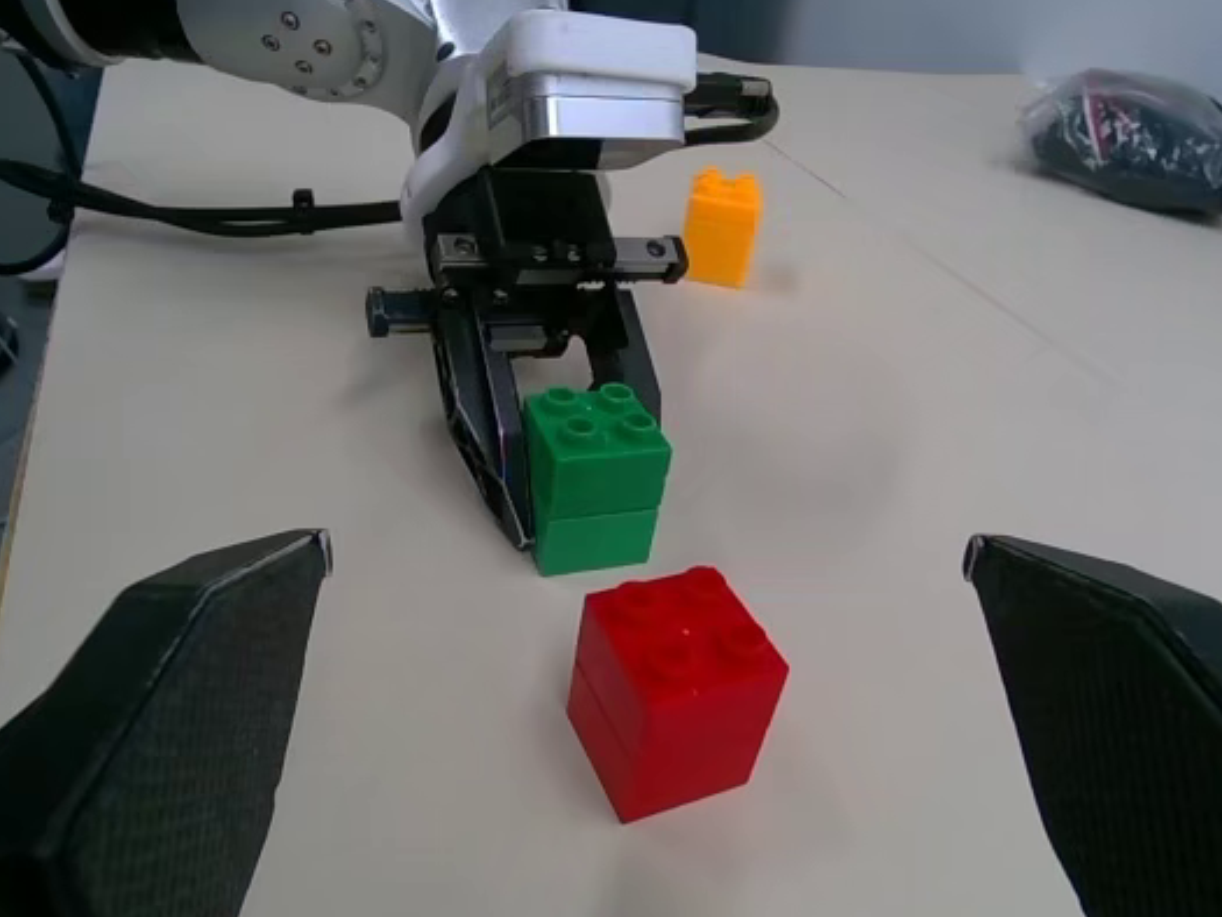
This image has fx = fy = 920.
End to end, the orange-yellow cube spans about 4 cm.
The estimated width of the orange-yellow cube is 3 cm.
